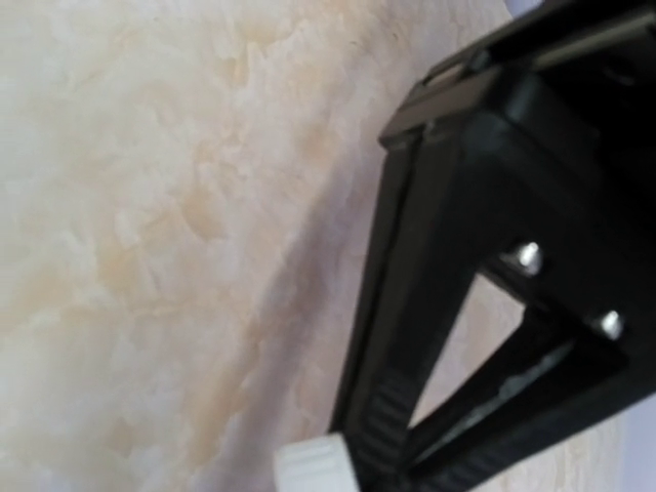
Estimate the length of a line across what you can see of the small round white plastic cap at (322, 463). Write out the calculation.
Actual span ≈ 1.4 cm
Endpoints: (275, 463), (351, 463)
Apparent span = 351 - 275 = 76 px
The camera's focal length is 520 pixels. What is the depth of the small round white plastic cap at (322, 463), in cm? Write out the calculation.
Distance = focal length · actual span / apparent span = 520 · 1.4 / 76 = 9.6 cm
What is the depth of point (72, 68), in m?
0.149
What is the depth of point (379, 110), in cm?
26.5
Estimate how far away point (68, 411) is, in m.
0.135
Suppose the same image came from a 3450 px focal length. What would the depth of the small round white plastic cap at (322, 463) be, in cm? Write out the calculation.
Distance = focal length · actual span / apparent span = 3450 · 1.4 / 76 = 63.6 cm
